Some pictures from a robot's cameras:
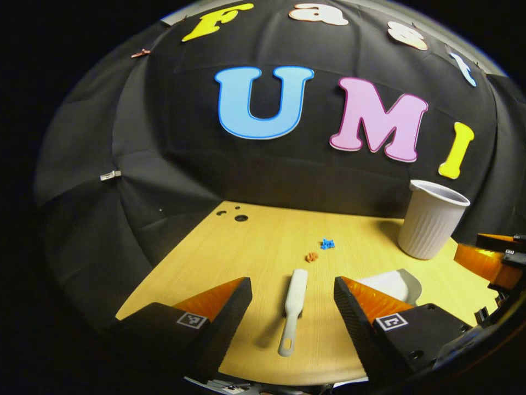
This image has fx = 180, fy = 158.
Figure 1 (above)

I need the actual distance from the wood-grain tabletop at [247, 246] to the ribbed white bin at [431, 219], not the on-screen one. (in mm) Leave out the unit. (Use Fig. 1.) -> 552
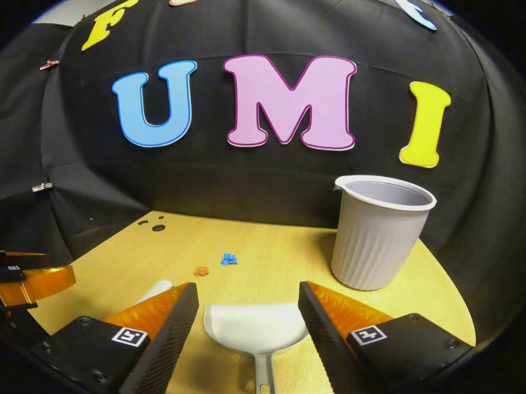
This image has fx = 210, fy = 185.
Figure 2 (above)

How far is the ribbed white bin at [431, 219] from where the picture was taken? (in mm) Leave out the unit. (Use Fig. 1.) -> 303
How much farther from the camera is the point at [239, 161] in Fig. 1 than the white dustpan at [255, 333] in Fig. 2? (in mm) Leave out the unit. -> 352
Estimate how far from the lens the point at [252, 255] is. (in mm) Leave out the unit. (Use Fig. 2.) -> 546
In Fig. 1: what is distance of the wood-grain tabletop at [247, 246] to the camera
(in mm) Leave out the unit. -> 523
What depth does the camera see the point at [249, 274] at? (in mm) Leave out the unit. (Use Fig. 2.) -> 469
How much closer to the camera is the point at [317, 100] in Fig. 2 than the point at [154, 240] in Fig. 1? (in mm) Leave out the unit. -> 144
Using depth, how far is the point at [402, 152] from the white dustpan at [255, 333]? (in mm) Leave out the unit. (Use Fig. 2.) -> 642
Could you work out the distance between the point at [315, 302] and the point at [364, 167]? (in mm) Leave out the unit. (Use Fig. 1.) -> 527
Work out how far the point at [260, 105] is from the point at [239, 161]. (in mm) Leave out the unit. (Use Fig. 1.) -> 249
